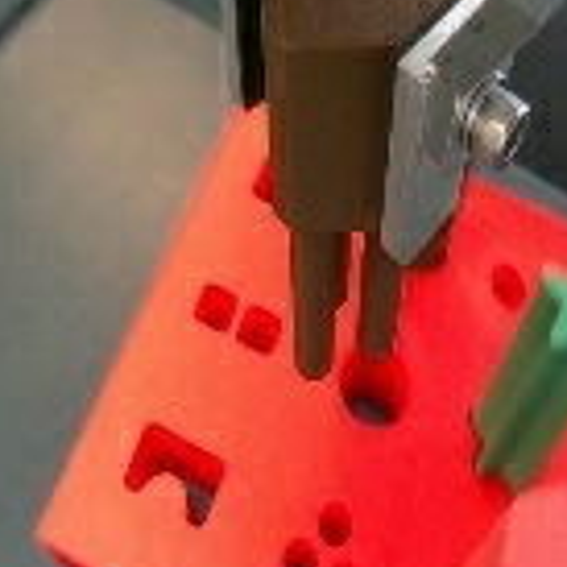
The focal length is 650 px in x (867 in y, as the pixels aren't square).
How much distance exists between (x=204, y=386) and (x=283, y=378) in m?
0.04

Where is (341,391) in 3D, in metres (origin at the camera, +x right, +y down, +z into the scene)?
(0.031, 0.042, 0.340)

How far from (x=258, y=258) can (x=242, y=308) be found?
0.97 inches

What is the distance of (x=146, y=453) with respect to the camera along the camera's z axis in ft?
1.04

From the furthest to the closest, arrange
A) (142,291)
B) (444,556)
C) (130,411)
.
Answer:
1. (142,291)
2. (130,411)
3. (444,556)

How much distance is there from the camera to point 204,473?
0.32 metres

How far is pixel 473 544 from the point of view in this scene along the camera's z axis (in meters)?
0.29

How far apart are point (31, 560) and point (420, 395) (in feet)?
0.68

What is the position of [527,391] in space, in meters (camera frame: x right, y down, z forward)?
(0.095, 0.031, 0.246)

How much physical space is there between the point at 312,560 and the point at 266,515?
1.03 inches

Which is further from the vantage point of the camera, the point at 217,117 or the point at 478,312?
the point at 217,117

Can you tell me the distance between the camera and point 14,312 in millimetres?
391

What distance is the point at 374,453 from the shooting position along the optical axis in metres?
0.31

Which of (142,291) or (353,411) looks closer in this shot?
(353,411)

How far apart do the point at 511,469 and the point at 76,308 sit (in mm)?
255

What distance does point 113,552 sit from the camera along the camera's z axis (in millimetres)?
288

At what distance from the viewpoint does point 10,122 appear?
0.45 m

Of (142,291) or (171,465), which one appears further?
(142,291)

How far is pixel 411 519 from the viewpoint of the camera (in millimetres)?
296

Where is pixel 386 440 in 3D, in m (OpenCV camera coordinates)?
(0.050, 0.057, 0.311)

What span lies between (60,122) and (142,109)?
0.06 meters

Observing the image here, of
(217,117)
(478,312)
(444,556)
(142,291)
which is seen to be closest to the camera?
(444,556)

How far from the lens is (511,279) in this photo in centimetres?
35.4
